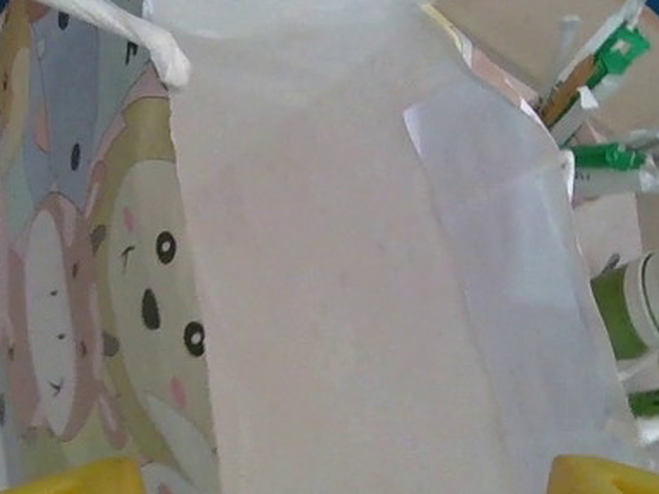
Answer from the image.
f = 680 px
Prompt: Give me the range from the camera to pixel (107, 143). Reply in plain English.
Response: Pixel (107, 143) sits about 13 cm away.

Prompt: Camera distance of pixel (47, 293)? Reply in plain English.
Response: It's roughly 15 cm from the lens.

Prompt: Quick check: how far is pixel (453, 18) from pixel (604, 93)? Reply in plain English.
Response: Roughly 32 cm in a straight line.

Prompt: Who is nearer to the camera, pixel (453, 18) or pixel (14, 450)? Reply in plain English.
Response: Should be pixel (14, 450).

